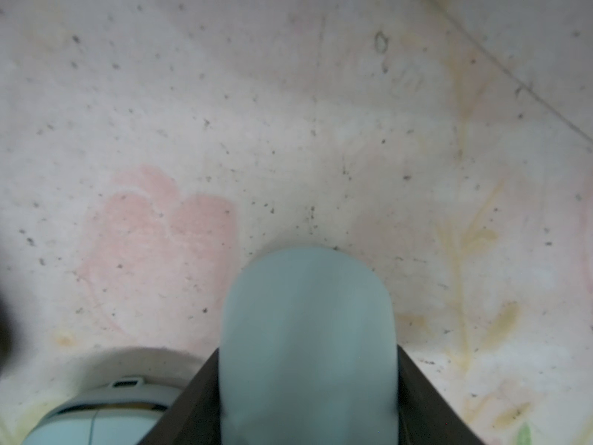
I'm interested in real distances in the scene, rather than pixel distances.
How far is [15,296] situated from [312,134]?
0.383 ft

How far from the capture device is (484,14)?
0.071 m

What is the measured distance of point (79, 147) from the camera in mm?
78

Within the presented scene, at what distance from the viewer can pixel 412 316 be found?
0.103 meters

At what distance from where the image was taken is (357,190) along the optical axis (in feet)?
0.282

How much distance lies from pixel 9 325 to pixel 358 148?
0.139 meters

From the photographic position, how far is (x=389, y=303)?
9.9 centimetres

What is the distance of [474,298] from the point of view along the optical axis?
0.102 m

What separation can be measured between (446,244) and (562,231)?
4.8cm

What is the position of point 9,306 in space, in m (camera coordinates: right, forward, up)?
(-0.102, 0.093, -0.028)

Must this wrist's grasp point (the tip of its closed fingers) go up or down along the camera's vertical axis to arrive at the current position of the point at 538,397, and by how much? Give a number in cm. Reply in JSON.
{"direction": "down", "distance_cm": 3.3}

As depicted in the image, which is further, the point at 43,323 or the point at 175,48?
the point at 43,323

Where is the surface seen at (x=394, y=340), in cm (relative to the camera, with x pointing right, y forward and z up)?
(3.7, 9.3, -4.1)

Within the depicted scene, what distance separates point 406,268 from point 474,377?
0.069 metres

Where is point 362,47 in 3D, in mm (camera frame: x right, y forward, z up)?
(20, 73, 48)

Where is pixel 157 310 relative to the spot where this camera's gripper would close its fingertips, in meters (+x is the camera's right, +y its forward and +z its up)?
(-0.056, 0.001, 0.019)

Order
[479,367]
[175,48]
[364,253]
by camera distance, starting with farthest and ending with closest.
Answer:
[479,367] > [364,253] > [175,48]

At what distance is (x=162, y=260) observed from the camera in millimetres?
90

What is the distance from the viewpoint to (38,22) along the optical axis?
6.8 centimetres

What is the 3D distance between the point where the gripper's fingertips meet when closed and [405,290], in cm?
4.7

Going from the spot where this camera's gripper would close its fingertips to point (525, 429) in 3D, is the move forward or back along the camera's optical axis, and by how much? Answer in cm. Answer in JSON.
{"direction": "forward", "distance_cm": 3.3}

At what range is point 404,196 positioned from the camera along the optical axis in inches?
3.44

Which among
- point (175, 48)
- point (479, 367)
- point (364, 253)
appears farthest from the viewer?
point (479, 367)

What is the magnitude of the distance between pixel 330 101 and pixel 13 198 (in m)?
0.103

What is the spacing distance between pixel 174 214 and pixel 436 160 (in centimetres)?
9.1
